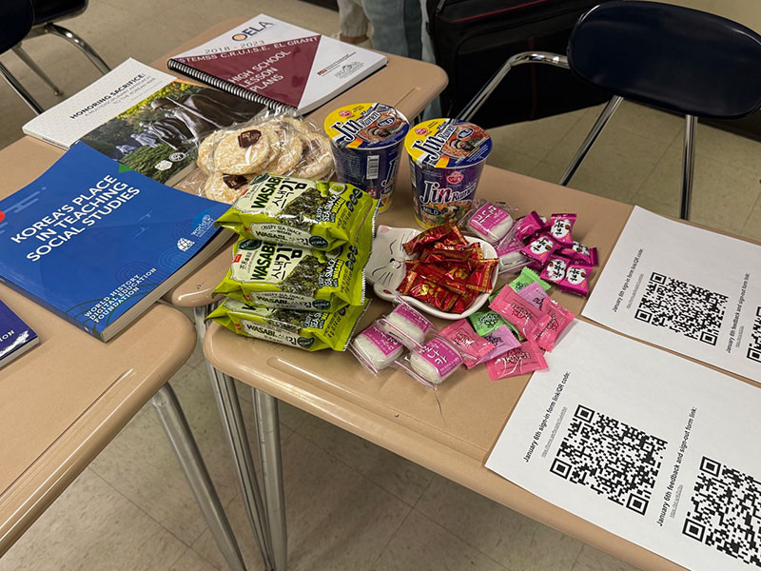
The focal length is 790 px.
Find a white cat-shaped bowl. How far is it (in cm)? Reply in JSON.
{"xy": [396, 270], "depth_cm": 79.3}
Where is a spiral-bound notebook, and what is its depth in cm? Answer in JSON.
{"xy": [278, 64], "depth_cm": 107.5}
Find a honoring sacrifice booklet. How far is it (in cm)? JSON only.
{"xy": [142, 120], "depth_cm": 96.9}
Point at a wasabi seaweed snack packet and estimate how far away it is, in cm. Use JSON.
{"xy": [290, 325], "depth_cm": 72.2}
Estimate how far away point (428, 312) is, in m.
0.760
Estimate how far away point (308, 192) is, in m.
0.736
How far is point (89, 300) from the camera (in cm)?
75.7
